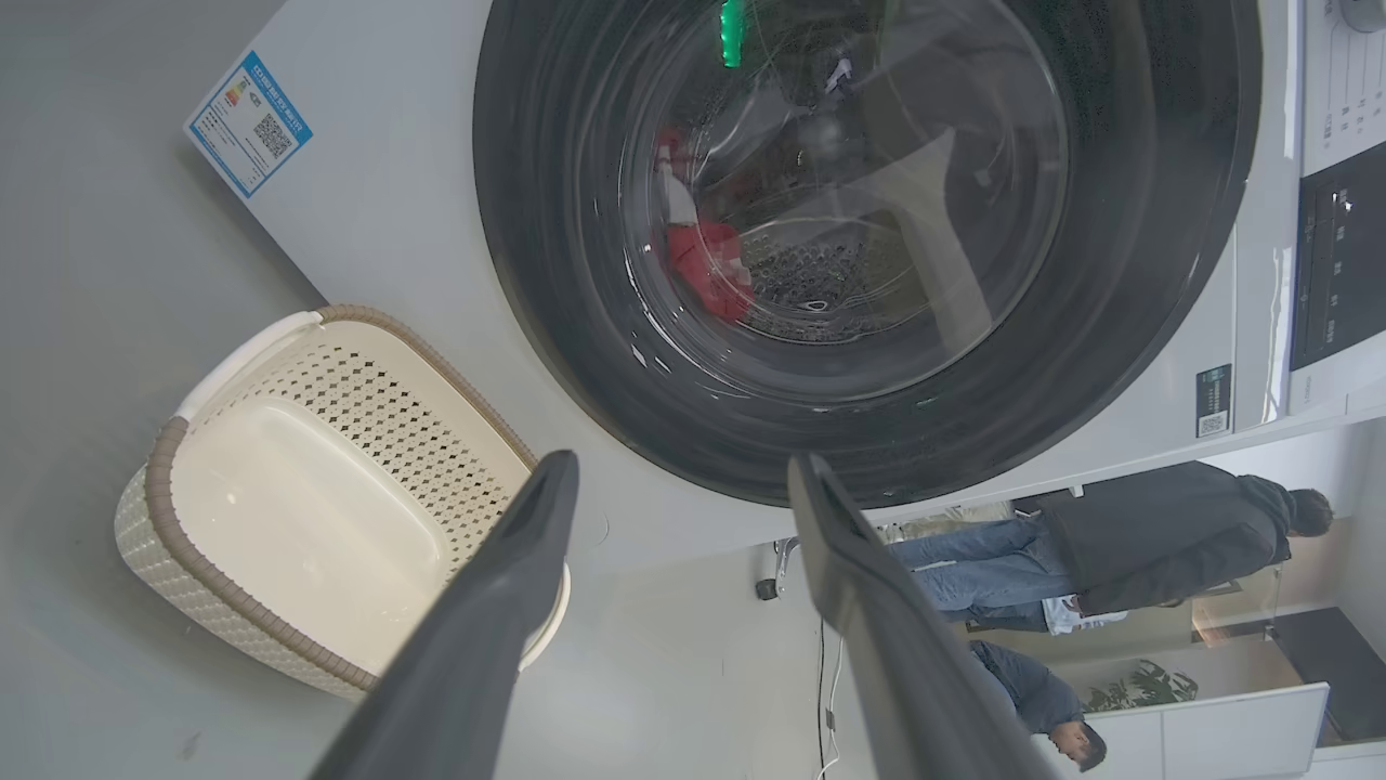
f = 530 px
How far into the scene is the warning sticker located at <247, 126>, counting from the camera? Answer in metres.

Around 0.381 metres.

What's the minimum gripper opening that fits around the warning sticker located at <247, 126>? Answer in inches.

Around 2.6 inches across.

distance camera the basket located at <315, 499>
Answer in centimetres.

It's 42.6 centimetres away.

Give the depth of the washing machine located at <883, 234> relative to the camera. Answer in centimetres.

It's roughly 40.4 centimetres from the lens.

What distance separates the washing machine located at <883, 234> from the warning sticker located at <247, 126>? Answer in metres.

roughly 0.492 metres

